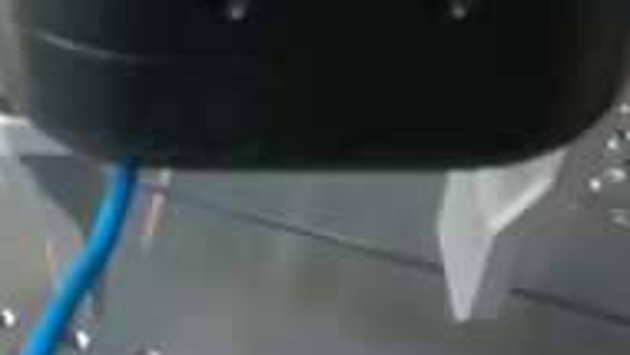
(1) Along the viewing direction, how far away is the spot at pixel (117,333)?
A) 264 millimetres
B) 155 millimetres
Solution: A
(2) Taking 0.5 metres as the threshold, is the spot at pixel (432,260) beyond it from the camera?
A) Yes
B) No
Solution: B
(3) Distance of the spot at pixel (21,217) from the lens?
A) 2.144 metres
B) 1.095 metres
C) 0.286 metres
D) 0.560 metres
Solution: C
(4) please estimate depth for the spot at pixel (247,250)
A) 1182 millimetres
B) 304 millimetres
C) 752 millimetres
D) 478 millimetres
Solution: B
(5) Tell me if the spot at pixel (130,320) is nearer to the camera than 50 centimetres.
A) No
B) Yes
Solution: B
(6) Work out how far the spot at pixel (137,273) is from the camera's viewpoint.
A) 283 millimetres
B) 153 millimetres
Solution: A
